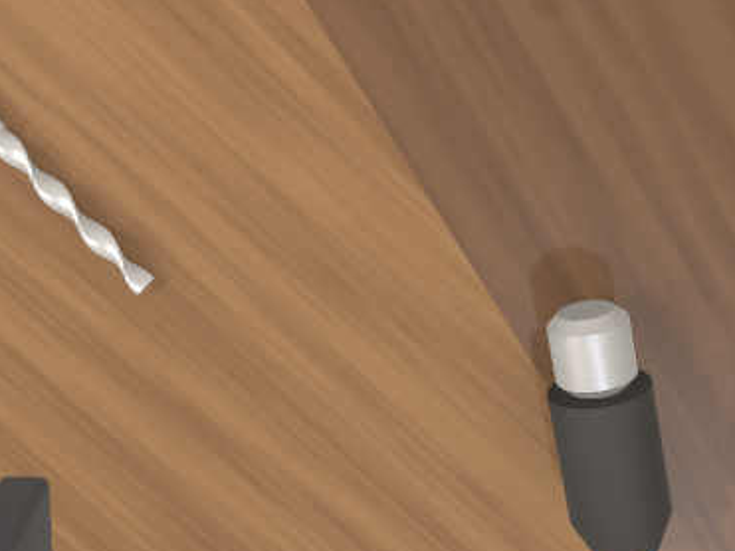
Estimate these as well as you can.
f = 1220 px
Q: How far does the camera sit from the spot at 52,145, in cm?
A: 21.0
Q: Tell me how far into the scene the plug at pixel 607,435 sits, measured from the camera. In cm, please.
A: 20.2
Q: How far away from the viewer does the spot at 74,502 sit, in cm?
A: 22.9
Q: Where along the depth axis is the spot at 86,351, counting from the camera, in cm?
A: 22.1
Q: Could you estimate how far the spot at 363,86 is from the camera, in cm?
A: 20.5
